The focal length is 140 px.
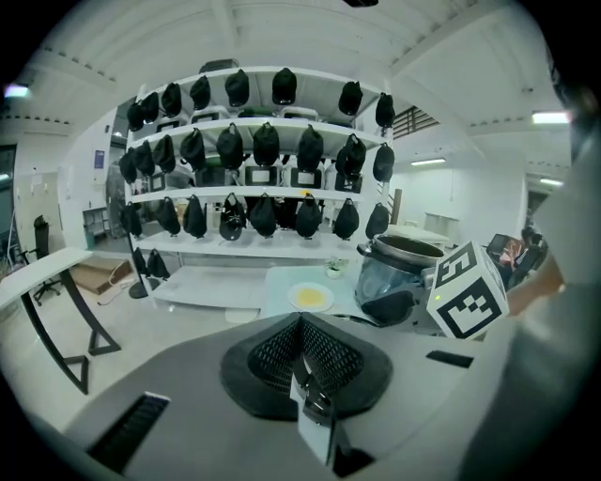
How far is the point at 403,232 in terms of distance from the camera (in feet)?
4.064

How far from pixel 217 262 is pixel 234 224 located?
0.983 meters

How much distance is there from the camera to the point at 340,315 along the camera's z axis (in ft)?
1.253

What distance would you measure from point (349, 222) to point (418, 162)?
4.714 meters

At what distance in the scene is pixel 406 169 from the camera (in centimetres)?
382.6

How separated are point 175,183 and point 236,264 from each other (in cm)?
106.2

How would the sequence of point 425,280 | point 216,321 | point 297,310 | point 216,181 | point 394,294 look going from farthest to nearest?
point 216,321 > point 216,181 > point 297,310 > point 394,294 > point 425,280

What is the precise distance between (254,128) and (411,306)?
1.058 meters

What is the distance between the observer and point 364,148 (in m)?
0.711

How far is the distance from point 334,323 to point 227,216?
903 mm

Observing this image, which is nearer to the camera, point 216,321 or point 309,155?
point 309,155

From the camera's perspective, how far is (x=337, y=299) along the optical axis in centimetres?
45.5

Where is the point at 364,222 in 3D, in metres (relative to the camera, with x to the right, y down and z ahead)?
(0.604, -0.187, 1.231)

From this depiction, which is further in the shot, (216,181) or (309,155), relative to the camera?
(216,181)

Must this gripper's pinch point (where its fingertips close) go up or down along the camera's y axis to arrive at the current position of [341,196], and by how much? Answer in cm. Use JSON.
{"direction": "up", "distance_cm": 34.5}

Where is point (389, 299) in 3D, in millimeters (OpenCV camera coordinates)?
(152, 96, 207)

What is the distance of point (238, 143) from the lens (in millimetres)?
640

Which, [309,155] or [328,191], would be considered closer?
[309,155]

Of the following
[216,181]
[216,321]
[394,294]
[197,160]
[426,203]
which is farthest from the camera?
[426,203]

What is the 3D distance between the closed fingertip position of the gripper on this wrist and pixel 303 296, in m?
0.372

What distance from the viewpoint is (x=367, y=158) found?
103.6 cm

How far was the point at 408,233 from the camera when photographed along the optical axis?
1.210 meters

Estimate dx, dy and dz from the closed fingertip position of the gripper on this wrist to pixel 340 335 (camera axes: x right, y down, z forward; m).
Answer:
(0.014, -0.004, -0.044)

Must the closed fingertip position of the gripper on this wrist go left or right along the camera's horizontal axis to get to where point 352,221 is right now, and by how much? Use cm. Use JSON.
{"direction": "right", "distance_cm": 32.2}

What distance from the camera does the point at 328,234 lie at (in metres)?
1.431

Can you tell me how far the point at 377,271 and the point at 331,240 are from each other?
0.900 metres

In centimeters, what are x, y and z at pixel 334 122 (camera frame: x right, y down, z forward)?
(29.1, -97.8, 93.8)
